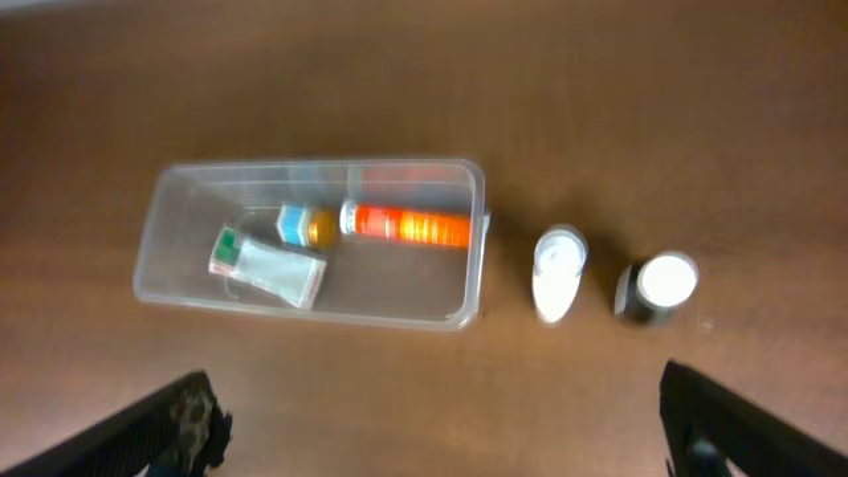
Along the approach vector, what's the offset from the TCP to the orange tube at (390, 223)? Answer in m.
Looks like 0.308 m.
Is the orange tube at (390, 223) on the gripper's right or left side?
Easy: left.
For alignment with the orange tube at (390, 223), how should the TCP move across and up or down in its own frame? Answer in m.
Move 0.031 m to the left and 0.088 m down.
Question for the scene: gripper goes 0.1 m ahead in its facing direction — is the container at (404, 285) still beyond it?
yes
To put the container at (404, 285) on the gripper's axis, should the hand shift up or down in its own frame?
In the tool frame, the vertical direction toward the container at (404, 285) is down.
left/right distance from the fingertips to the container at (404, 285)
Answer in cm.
1.7 cm to the left or so.
